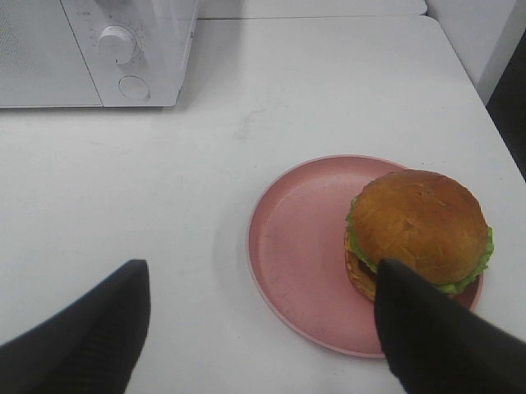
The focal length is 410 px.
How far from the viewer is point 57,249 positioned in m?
0.412

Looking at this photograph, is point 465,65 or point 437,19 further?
point 437,19

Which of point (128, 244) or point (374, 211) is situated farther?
point (128, 244)

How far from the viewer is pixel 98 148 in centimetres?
50.1

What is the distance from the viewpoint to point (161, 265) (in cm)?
39.7

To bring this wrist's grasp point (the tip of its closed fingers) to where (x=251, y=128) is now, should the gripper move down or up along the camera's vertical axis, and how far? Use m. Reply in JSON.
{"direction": "up", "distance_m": 0.100}

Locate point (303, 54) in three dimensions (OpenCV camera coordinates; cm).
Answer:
(6.0, -19.2, 61.9)

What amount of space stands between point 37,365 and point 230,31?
65.5 centimetres

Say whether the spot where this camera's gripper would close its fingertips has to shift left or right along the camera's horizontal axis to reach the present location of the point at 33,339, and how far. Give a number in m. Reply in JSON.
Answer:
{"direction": "left", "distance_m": 0.042}

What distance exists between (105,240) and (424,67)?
0.481 meters

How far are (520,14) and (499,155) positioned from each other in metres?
0.171

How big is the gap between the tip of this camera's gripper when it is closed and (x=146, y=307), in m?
0.033

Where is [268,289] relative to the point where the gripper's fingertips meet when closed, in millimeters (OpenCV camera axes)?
(4, 66, 249)

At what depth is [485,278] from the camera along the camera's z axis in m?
0.380

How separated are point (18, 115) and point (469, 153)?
22.28 inches

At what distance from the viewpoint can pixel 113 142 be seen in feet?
1.661

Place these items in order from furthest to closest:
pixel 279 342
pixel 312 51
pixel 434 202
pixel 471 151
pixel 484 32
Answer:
pixel 312 51, pixel 484 32, pixel 471 151, pixel 279 342, pixel 434 202

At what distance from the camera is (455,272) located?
0.287 m

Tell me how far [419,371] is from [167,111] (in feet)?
1.621

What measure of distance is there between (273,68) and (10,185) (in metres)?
0.365

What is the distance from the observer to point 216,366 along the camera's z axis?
0.337 metres

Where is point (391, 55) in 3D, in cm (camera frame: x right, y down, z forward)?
(19.1, -18.9, 61.3)

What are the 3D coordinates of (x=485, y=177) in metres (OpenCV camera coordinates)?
(0.246, -0.005, 0.457)

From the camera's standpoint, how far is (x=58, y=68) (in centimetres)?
48.2

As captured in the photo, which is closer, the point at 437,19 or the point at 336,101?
the point at 336,101

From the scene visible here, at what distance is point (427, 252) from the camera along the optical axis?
28.2cm

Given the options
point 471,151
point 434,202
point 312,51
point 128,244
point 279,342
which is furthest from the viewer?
point 312,51
